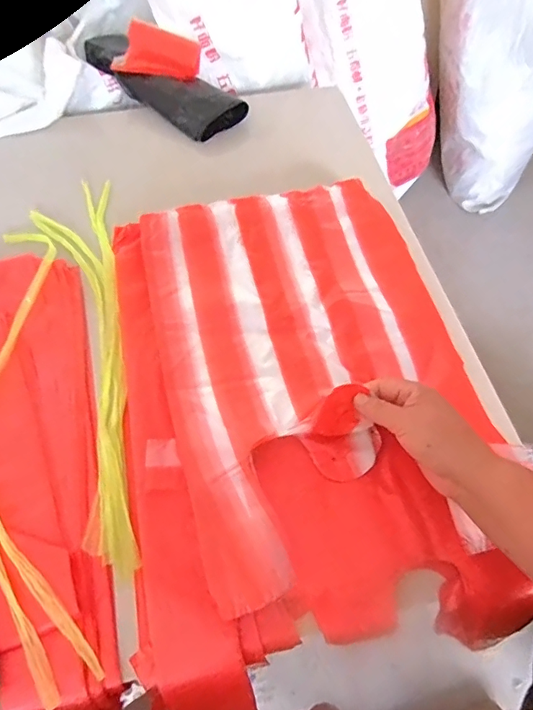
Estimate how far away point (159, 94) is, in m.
0.766
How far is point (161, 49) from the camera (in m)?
0.753
